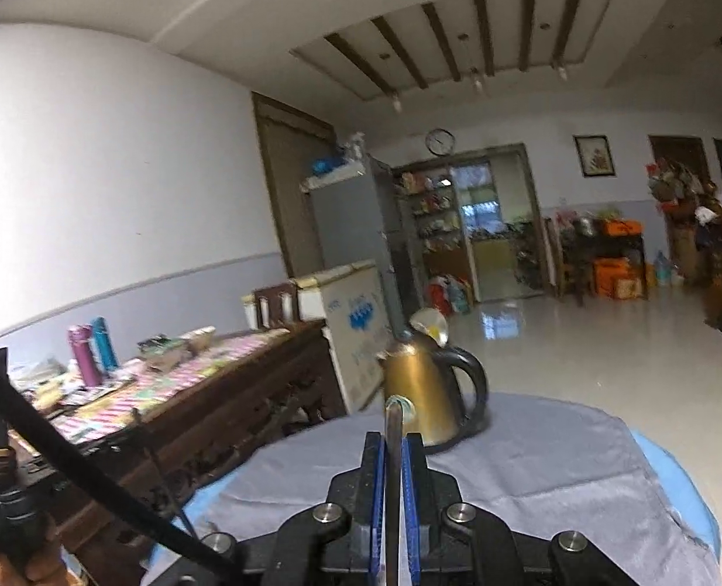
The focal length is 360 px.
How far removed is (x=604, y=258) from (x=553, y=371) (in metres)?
2.383

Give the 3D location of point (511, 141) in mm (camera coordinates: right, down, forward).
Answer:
(1890, -2058, 4137)

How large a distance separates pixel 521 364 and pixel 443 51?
290.9 centimetres

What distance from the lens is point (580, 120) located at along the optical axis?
369.5 centimetres

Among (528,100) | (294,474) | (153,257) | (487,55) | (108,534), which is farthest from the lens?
(528,100)

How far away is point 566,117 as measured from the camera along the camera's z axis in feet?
12.344

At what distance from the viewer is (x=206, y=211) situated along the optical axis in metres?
2.126

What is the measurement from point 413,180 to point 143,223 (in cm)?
377.4

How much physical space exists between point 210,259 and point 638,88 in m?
5.418

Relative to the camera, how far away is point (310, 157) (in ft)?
11.481

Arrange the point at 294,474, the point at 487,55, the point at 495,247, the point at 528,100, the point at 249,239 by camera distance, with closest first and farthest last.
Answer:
the point at 294,474 < the point at 249,239 < the point at 487,55 < the point at 528,100 < the point at 495,247

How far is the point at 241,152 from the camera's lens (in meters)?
2.515

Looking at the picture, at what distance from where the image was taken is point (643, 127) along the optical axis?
333.8 centimetres

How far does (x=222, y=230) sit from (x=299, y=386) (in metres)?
1.587

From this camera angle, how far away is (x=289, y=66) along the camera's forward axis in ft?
8.586

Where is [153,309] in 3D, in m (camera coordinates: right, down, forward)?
(-1.075, 0.048, 1.647)

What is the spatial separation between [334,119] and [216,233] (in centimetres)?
266.8

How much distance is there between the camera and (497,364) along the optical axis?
8.033 feet

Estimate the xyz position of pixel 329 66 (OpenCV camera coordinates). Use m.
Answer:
(-0.328, -2.147, 2.902)

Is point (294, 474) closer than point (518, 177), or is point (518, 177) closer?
point (294, 474)

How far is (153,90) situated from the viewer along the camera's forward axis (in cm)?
171.7

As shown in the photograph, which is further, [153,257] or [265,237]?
[265,237]

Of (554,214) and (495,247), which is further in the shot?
(495,247)
